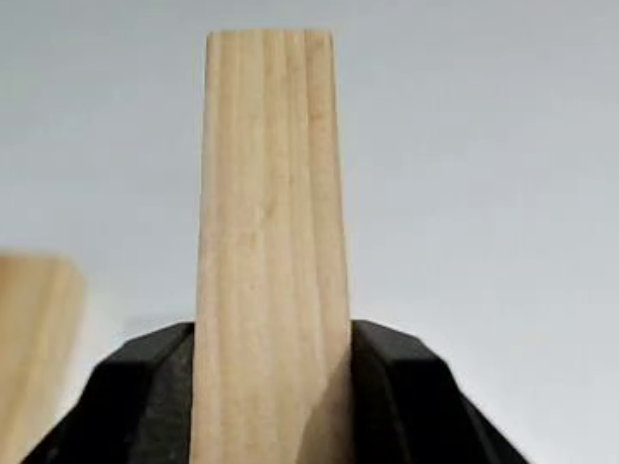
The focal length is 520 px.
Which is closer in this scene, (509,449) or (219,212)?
(509,449)

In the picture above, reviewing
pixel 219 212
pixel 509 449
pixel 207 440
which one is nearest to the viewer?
pixel 509 449

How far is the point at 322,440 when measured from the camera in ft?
0.27

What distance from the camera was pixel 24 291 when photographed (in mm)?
202

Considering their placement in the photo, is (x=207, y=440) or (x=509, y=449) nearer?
(x=509, y=449)

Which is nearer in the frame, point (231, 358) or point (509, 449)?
point (509, 449)

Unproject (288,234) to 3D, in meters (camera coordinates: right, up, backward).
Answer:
(-0.004, -0.001, -0.107)

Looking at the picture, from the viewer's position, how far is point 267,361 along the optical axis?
9.1 centimetres

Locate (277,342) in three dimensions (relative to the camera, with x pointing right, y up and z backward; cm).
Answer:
(-0.6, -2.0, -9.4)

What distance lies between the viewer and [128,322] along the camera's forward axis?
21.2 centimetres

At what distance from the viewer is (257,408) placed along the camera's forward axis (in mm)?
86

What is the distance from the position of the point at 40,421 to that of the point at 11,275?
0.229 feet

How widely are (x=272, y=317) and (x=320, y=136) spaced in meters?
0.04

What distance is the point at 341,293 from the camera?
100 millimetres

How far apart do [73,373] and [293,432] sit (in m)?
0.14

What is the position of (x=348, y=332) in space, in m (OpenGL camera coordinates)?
(0.007, -0.019, -0.095)

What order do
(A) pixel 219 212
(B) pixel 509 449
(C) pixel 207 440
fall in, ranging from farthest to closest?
(A) pixel 219 212, (C) pixel 207 440, (B) pixel 509 449

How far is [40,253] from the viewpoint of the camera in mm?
239

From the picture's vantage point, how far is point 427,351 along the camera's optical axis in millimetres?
78

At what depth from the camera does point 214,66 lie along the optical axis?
5.07 inches

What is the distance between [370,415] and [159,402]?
3.2 cm
